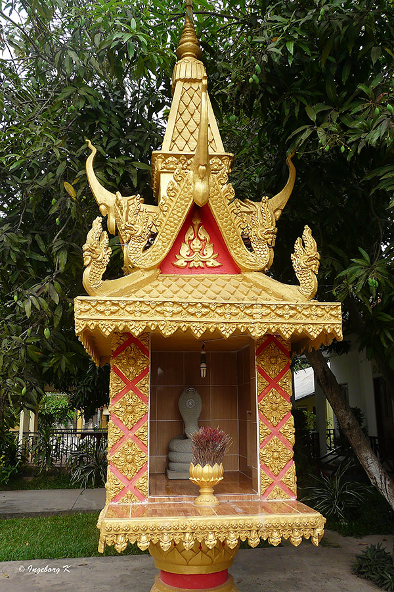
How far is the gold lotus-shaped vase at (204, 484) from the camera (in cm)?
377.1
